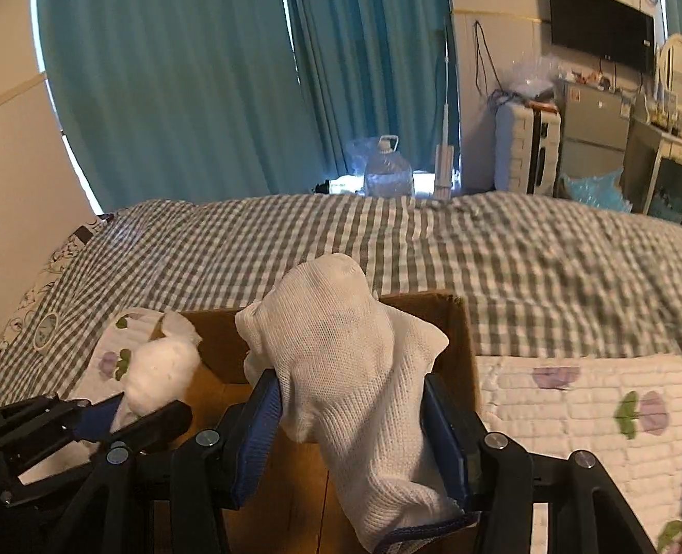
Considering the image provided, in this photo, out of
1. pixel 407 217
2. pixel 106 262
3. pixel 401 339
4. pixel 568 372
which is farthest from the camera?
pixel 106 262

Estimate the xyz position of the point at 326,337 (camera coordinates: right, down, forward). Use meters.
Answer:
(-0.005, 0.021, 0.109)

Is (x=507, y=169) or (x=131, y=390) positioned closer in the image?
(x=131, y=390)

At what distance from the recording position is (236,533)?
17.9 centimetres

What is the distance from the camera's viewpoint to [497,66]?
1.354 meters

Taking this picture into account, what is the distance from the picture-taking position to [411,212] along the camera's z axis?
433mm

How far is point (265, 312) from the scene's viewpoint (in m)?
0.119

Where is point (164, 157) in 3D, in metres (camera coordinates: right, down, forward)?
(-0.608, -0.420, 0.923)

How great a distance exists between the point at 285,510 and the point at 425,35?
6.849 feet

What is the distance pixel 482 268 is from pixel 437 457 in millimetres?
266

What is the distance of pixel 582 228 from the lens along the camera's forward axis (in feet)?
1.114

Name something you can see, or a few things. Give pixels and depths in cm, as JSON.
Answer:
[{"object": "white knit sock", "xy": [346, 361], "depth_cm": 10.5}]

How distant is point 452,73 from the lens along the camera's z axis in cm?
151.4

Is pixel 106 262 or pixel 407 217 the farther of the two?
pixel 106 262

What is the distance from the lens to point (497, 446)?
0.218ft

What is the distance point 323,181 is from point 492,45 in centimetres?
140.4

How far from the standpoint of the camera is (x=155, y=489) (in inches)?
2.28

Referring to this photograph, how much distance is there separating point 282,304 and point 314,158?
197.1 cm
